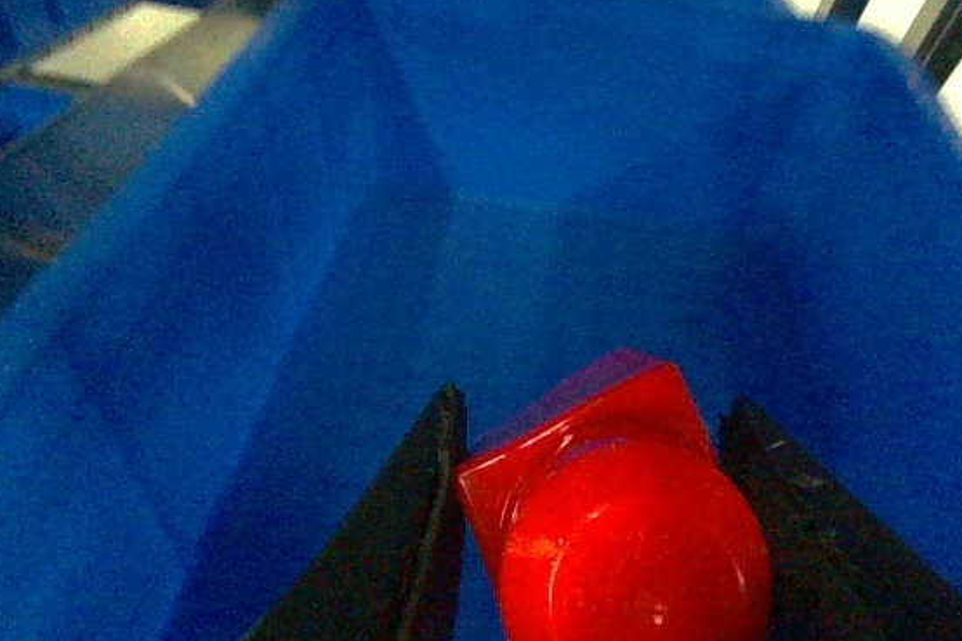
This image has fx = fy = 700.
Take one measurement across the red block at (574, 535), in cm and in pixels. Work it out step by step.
True size ≈ 2.9 cm
Opposite edges: (485, 565), (731, 483)
Apparent size = sqrt((731 - 485)^2 + (565 - 483)^2) = 259 px
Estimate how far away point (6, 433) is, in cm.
17.1
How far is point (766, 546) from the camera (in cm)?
7.8
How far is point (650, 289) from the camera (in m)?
0.454
